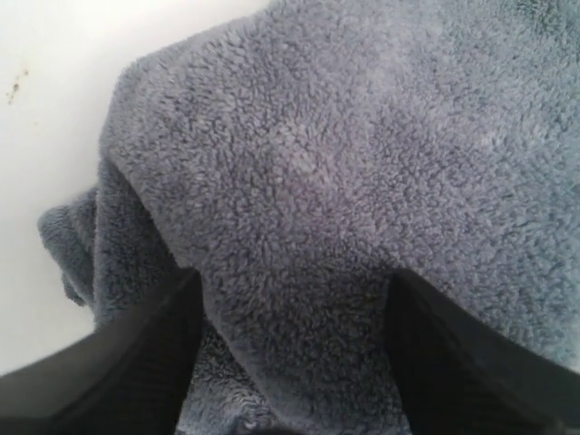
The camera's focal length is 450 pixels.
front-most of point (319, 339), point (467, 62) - point (319, 339)
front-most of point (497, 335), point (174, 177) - point (497, 335)
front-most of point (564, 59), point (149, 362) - point (149, 362)
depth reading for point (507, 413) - 5 cm
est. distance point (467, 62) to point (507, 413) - 12 cm
